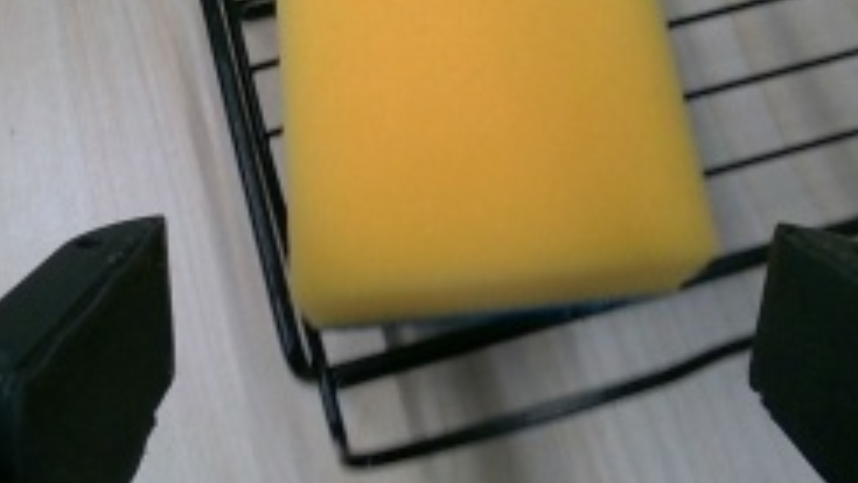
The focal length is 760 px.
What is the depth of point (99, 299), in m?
0.074
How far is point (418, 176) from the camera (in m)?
0.124
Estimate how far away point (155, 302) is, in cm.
8.6
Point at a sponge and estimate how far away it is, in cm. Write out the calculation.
Pixel: (495, 183)
Opposite edges: (280, 56), (665, 37)
Apparent span = sqrt((665 - 280)^2 + (56 - 37)^2) = 385 px
True span: about 6.7 cm
Distance from the camera = focal length * true span / apparent span = 760 * 6.7 / 385 = 13.2 cm
